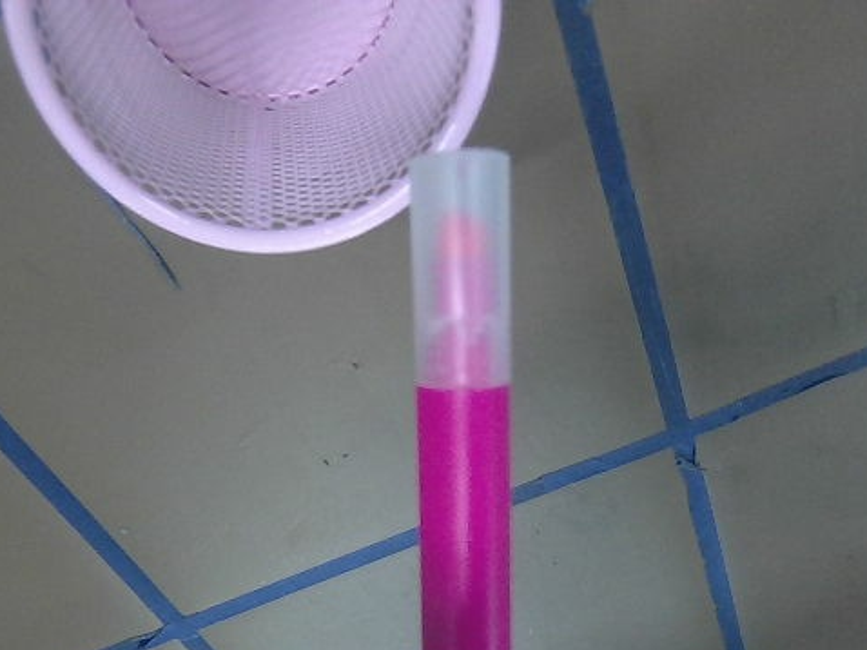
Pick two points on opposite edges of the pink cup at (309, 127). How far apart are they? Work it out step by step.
Real span ≈ 8.2 cm
Endpoints: (48, 127), (470, 127)
Span in pixels = 470 - 48 = 422 px
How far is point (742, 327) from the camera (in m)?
0.33
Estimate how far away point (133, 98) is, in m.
0.19
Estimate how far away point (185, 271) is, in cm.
28.6
